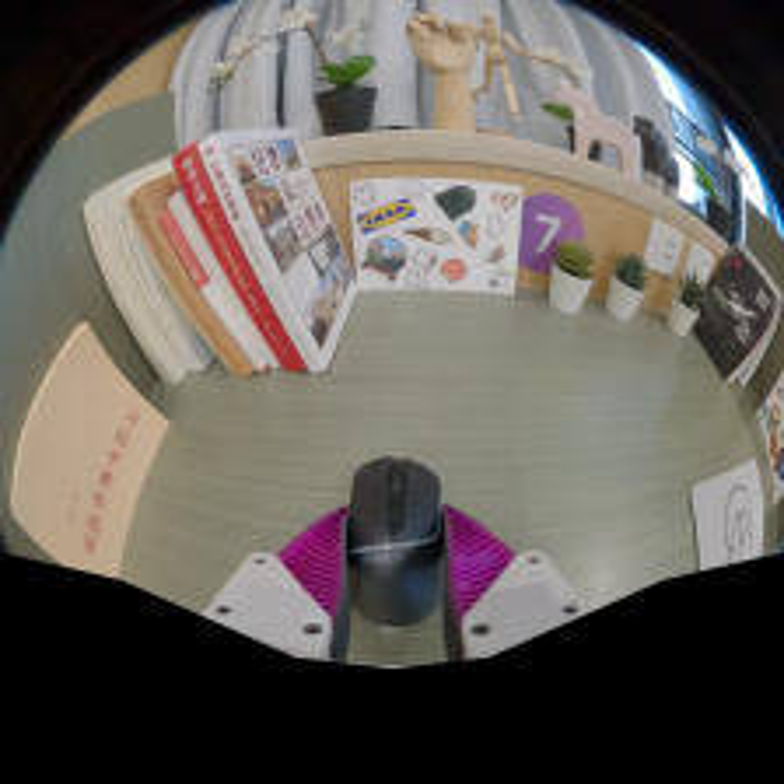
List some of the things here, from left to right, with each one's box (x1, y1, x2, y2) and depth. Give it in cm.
- book: [108, 172, 214, 371], 28.5 cm
- book: [161, 192, 280, 374], 17.2 cm
- book: [172, 130, 357, 371], 18.1 cm
- white drawing card: [350, 178, 525, 294], 33.2 cm
- purple round sign: [518, 192, 584, 273], 30.4 cm
- small white potted plant: [550, 242, 595, 315], 31.6 cm
- small white potted plant: [606, 256, 648, 322], 31.3 cm

